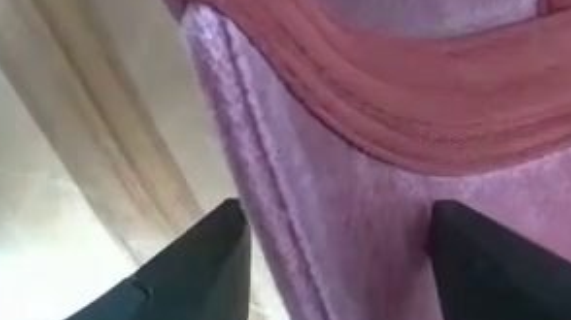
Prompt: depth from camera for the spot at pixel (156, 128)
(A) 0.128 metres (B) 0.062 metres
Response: (A) 0.128 metres

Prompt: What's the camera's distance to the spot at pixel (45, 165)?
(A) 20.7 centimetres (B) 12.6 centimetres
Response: (B) 12.6 centimetres

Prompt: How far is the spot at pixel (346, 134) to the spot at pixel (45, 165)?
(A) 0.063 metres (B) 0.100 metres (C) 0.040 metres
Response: (A) 0.063 metres

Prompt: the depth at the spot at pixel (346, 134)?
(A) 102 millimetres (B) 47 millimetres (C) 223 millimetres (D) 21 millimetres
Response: (A) 102 millimetres

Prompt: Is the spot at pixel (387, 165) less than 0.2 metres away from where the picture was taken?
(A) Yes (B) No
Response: (A) Yes

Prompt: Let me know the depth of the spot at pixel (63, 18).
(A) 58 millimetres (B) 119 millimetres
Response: (B) 119 millimetres

